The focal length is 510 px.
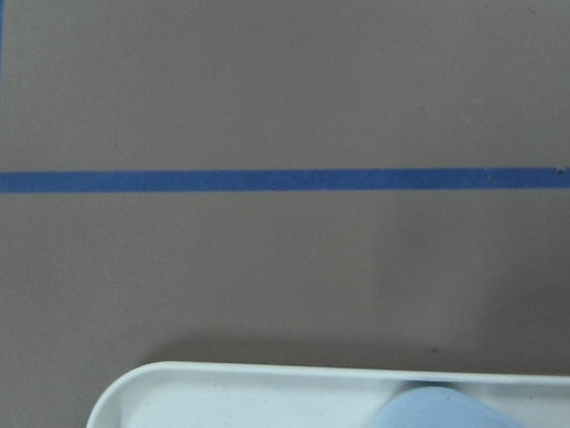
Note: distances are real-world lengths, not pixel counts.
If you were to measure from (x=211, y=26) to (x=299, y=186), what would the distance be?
3.42 inches

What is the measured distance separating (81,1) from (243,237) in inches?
5.42

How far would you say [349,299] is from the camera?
230 millimetres

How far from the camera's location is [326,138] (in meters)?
0.235

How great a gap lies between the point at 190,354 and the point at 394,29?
6.96 inches

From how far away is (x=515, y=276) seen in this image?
8.90 inches

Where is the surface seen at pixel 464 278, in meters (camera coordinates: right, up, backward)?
(0.081, -0.029, -0.227)

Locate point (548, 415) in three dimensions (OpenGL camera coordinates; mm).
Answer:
(114, -87, -218)

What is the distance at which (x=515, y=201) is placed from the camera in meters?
0.228

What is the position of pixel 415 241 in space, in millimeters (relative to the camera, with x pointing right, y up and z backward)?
(59, -12, -230)

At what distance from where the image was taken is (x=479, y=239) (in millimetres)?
228

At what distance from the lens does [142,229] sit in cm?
23.8

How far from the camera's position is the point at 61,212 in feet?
0.790

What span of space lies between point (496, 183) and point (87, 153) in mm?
189

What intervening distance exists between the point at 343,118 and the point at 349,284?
0.076m

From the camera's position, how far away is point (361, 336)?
0.228 meters

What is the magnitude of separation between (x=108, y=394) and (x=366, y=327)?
11.5cm

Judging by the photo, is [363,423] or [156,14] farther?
[156,14]

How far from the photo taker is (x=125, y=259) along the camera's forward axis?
23.7 centimetres
